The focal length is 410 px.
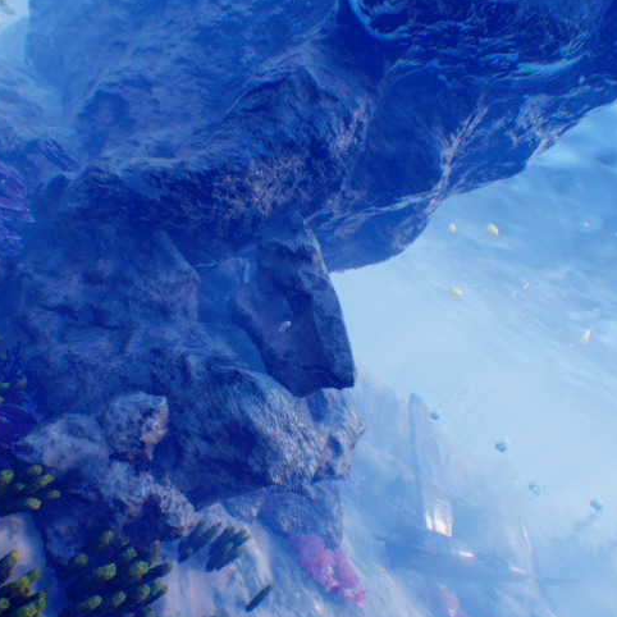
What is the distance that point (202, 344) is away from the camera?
6.82 m

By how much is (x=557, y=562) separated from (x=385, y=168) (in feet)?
76.0

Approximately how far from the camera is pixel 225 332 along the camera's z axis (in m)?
7.53

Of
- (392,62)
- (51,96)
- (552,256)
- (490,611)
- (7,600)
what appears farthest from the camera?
(552,256)

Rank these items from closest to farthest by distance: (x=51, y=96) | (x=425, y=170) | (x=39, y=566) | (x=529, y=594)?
1. (x=39, y=566)
2. (x=425, y=170)
3. (x=51, y=96)
4. (x=529, y=594)

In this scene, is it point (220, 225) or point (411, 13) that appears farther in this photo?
point (220, 225)

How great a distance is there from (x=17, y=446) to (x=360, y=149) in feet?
21.6

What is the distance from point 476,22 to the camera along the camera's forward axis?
5885 mm

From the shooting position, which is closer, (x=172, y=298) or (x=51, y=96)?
(x=172, y=298)

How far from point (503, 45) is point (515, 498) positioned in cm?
3478

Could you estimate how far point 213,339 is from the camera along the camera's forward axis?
713cm

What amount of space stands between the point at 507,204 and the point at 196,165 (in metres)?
15.8

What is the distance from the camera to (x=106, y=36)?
980 cm

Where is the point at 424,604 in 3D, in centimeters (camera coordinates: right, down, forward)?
(356, 915, 1204)

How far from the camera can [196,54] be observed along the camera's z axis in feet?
27.4

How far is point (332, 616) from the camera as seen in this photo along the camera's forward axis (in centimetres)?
753

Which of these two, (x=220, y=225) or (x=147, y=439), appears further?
(x=220, y=225)

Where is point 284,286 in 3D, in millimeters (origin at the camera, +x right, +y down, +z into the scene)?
(-424, -361, 7143)

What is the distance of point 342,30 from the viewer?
6.73 m

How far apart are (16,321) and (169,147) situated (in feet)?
12.8

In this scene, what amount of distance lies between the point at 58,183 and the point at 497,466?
3650cm

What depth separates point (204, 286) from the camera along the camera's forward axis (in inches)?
359

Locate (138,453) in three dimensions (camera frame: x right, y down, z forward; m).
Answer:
(-2.39, 2.05, 5.50)
